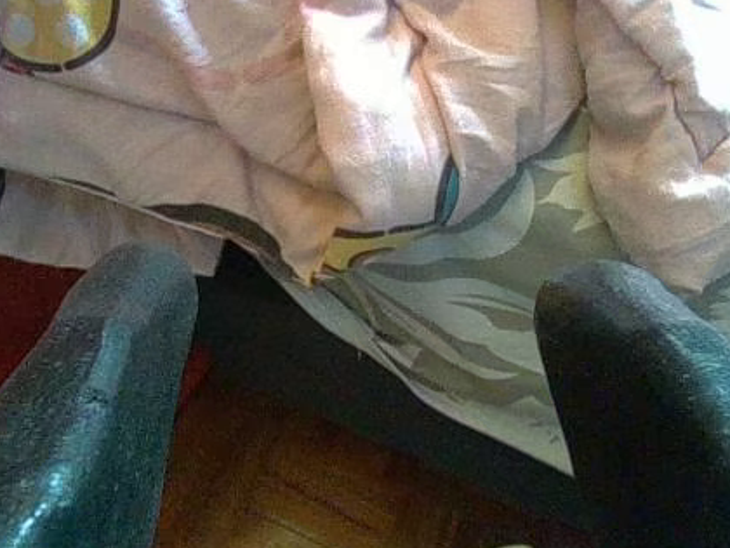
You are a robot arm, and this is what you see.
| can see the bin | False |
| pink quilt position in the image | column 452, row 26 |
